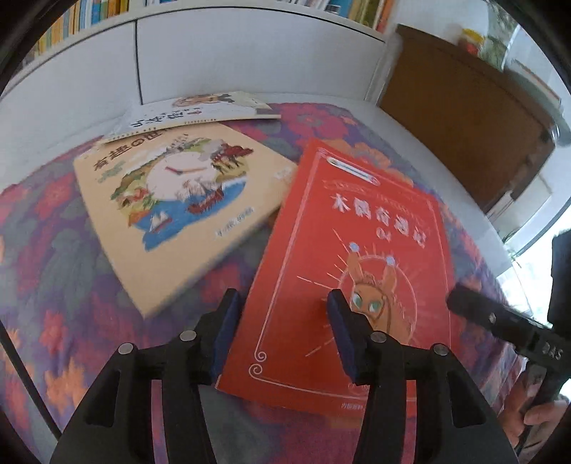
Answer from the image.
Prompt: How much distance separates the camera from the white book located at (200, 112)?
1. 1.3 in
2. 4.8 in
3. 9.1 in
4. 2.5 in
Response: 3

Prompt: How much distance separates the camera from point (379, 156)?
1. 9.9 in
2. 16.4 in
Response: 1

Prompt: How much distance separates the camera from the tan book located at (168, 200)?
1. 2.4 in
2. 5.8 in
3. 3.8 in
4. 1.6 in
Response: 2

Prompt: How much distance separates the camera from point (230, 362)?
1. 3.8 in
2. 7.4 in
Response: 1

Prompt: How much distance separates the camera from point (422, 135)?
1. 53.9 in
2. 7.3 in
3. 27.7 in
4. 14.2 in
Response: 4

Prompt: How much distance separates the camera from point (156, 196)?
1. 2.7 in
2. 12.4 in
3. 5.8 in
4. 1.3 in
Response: 3

